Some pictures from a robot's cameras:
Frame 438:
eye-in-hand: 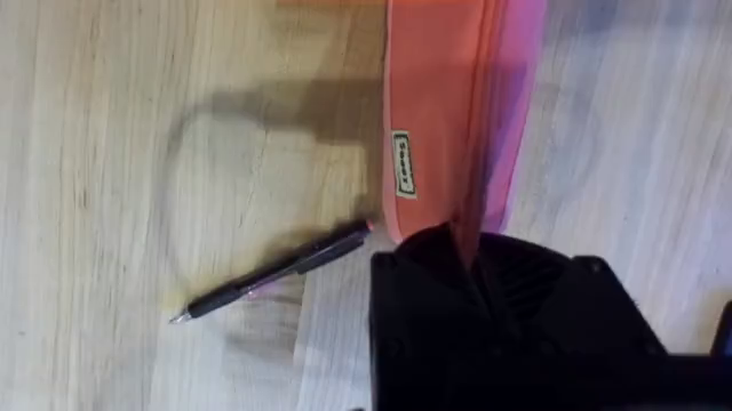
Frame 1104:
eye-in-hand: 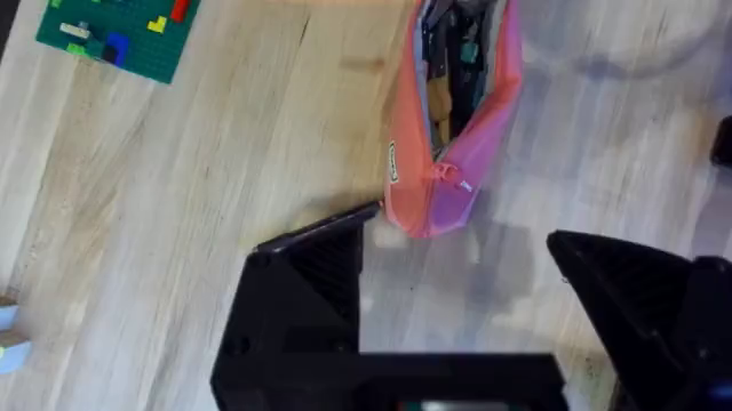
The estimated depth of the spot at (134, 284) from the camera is 426 mm.
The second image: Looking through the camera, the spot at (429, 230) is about 369 mm away.
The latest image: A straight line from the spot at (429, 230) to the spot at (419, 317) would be 92 mm long.
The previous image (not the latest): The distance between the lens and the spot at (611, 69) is 264 mm.
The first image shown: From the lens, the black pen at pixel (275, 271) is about 270 mm away.
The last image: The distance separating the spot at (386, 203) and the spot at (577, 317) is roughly 207 mm.
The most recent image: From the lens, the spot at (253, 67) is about 431 mm away.
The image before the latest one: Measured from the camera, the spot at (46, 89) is 256 mm away.
